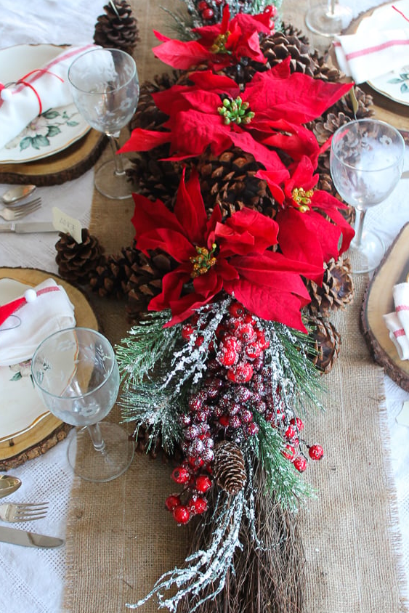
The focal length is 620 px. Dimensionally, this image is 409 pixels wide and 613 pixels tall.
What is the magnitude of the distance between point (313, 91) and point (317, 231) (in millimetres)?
220

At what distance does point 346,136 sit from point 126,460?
1.69 ft

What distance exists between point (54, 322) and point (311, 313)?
12.4 inches

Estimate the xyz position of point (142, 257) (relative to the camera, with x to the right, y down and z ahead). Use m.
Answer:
(-0.08, -0.06, 0.78)

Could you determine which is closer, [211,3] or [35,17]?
[211,3]

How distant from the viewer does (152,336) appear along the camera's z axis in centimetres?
72

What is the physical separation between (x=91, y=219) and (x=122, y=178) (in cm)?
9

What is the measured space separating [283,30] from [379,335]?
60 centimetres

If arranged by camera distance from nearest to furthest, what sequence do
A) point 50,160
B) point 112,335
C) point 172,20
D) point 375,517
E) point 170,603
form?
point 170,603
point 375,517
point 112,335
point 50,160
point 172,20

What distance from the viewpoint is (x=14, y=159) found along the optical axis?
998mm

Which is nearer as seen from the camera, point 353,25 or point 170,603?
point 170,603

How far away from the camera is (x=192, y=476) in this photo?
2.12 feet

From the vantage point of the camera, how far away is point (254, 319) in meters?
0.69

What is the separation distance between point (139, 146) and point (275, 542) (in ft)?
1.70

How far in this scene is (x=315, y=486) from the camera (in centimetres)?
71

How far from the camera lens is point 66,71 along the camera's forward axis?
1054mm

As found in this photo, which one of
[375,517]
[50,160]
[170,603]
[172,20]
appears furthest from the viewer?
[172,20]

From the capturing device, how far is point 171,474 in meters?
0.69

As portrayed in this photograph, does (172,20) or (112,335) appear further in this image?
(172,20)

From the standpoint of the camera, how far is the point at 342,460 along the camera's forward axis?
72cm

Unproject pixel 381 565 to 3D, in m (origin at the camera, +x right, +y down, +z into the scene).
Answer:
(0.19, 0.27, 0.65)

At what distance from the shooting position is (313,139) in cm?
78

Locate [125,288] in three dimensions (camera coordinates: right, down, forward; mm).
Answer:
(-102, -23, 805)
